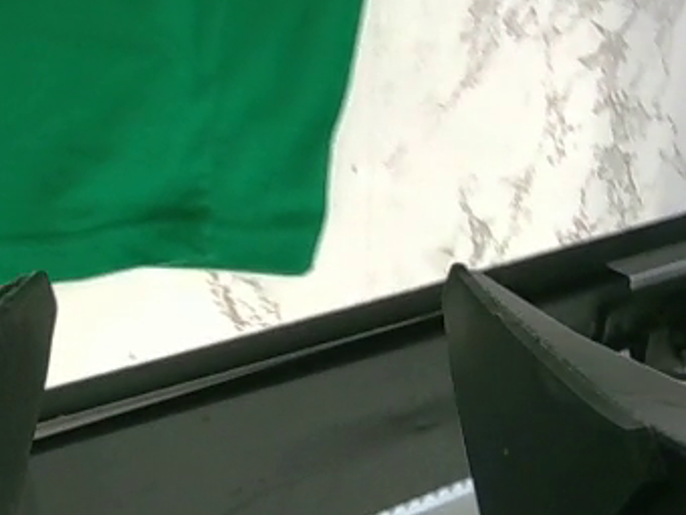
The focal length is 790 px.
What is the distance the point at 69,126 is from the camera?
294 mm

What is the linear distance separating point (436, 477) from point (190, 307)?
21.9 centimetres

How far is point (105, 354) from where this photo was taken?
353 millimetres

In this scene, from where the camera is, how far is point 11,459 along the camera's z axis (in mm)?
121

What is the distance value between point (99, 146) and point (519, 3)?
217mm

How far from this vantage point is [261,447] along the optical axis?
42.2 cm

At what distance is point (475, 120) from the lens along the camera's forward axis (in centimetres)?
40.7

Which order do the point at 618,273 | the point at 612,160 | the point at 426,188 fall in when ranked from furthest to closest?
the point at 618,273
the point at 612,160
the point at 426,188

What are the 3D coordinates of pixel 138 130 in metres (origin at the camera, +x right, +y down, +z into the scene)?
(-0.082, -0.051, 0.309)

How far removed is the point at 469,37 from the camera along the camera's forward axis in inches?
15.08

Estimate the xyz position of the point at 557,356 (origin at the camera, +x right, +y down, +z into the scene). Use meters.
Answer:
(0.027, 0.012, 0.105)

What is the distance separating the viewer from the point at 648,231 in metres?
0.523

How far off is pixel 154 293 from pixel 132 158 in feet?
0.230

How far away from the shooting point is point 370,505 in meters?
0.485

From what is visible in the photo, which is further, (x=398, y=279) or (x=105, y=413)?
(x=398, y=279)

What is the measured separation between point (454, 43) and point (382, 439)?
0.739 feet

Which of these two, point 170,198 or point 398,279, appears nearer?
point 170,198

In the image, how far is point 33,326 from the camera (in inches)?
5.20

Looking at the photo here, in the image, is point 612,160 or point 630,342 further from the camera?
point 630,342

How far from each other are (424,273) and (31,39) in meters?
0.240

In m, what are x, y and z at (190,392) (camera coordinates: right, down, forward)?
(-0.075, 0.066, 0.388)

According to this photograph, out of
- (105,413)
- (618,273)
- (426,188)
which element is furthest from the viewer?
(618,273)

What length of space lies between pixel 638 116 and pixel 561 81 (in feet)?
0.228
